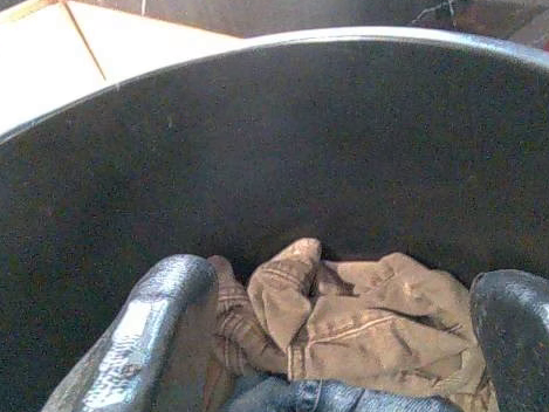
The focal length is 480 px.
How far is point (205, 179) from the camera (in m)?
0.288
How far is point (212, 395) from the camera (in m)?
0.305
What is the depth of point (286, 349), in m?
0.275
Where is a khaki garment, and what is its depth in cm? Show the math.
Pixel: (384, 325)
Endpoints: (348, 383), (387, 255)
Span in the image = √((387 − 348)² + (383 − 255)²) = 134 px
Real span ≈ 8.1 cm
Depth = focal length × real span / span in the image = 480 × 8.1 / 134 = 29.0 cm
